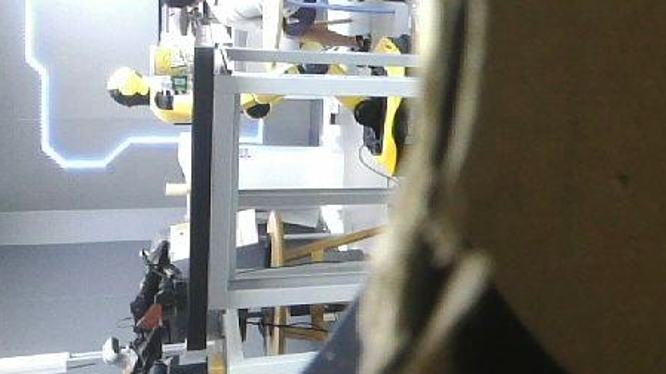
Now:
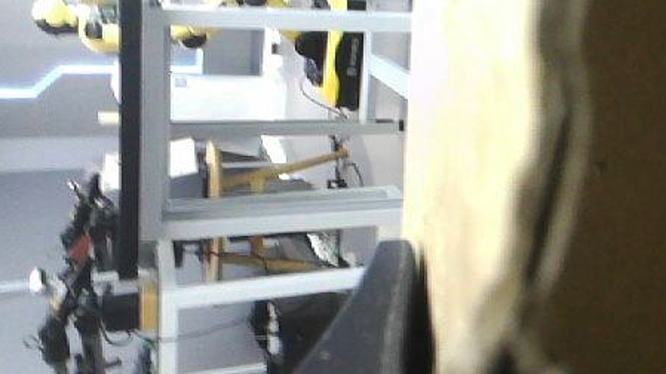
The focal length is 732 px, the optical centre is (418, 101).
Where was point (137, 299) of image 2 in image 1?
[205, 370]
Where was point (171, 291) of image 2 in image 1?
[237, 363]
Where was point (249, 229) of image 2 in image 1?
[312, 297]
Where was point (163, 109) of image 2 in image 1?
[232, 176]
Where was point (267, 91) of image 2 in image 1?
[326, 161]
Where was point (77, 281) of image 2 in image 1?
[148, 350]
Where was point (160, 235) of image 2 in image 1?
[227, 304]
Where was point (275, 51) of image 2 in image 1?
[333, 121]
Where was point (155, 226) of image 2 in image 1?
[222, 294]
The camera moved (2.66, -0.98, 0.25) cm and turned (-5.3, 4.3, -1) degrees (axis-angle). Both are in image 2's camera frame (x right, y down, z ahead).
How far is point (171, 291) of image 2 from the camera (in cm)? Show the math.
Match in image 1: (237, 363)
Lens distortion: small
Without the rotation = (237, 363) rotated by (5.3, -4.3, 1) degrees = (180, 290)
Disparity in x = 180 - 171 = 9 px, too small to triangulate
Depth ≈ 220.5 cm
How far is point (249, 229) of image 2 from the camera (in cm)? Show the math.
Match in image 1: (312, 297)
Lens distortion: small
Without the rotation = (312, 297) rotated by (5.3, -4.3, 1) degrees = (255, 226)
Disparity in x = 255 - 249 = 6 px, too small to triangulate
Depth ≈ 228.6 cm
